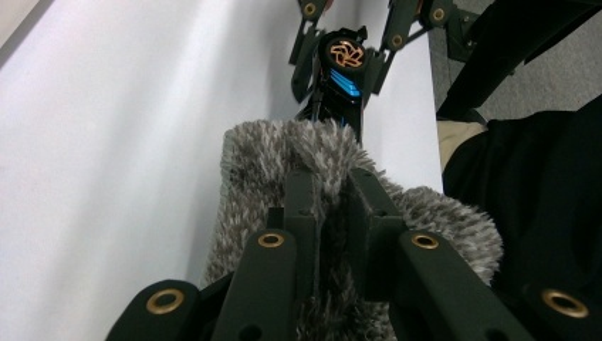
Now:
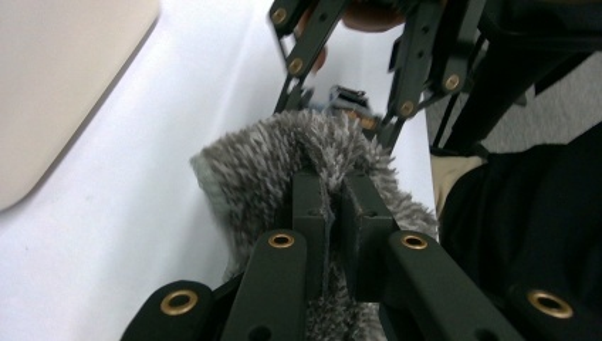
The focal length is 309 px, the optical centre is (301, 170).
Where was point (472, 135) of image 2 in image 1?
[467, 102]
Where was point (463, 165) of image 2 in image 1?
[463, 131]
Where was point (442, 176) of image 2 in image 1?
[441, 142]
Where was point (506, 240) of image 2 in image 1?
[512, 214]
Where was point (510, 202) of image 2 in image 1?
[516, 172]
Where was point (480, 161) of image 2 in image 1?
[480, 127]
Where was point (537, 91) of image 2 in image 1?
[528, 59]
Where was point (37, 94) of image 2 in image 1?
out of view
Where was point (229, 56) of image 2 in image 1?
out of view
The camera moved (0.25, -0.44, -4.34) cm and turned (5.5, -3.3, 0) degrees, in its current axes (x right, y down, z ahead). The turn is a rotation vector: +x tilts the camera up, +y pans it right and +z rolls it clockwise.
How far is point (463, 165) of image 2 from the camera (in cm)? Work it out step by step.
Match in image 1: (463, 131)
Lens distortion: small
Corrected for the turn = (463, 131) rotated by (-5.5, 3.3, 0) degrees = (485, 160)
Disparity in x = 485 - 463 = 22 px
Pixels from centre = 485 - 301 = 184 px
Depth = (focal length * move right - pixels from centre * move ahead) / disparity = (309 * 0.25 - 184 * (-4.34)) / 22 = (77.25 - (-798.56)) / 22 = 875.81 / 22 = 39.8 cm
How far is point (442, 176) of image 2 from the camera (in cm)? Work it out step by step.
Match in image 1: (441, 142)
Lens distortion: small
Corrected for the turn = (441, 142) rotated by (-5.5, 3.3, 0) degrees = (462, 171)
Disparity in x = 462 - 442 = 20 px
Pixels from centre = 462 - 301 = 161 px
Depth = (focal length * move right - pixels from centre * move ahead) / disparity = (309 * 0.25 - 161 * (-4.34)) / 20 = (77.25 - (-698.74)) / 20 = 775.99 / 20 = 38.8 cm
